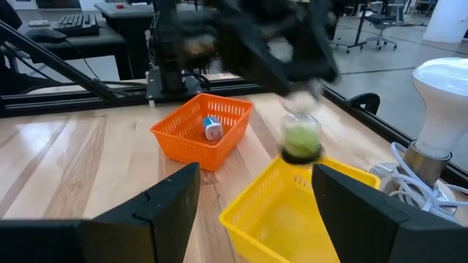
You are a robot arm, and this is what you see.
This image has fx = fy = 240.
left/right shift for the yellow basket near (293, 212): right: 6.2 cm
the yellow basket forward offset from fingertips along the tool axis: 14.1 cm
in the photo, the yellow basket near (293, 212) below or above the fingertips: below
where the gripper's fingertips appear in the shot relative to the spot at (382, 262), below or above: above
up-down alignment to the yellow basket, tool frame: down: 13.7 cm
